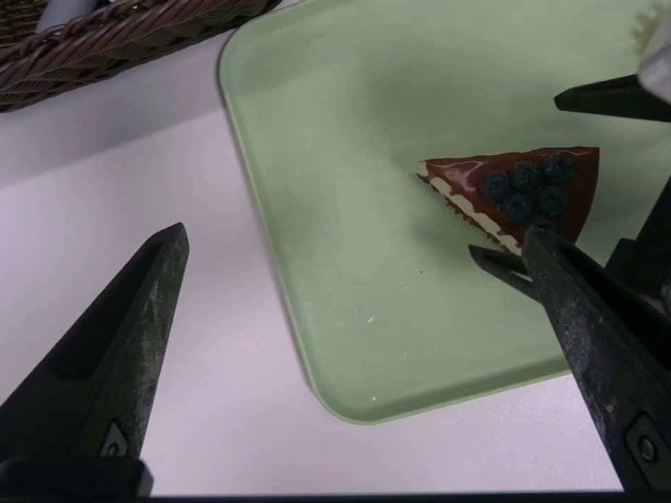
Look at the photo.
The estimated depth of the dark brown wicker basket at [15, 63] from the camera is 20.8 cm.
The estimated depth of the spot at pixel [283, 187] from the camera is 29.9 cm.
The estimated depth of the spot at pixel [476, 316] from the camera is 28.9 cm.
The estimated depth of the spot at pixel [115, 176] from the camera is 31.0 cm.
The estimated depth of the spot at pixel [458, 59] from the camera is 28.9 cm.
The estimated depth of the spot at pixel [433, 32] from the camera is 29.0 cm.
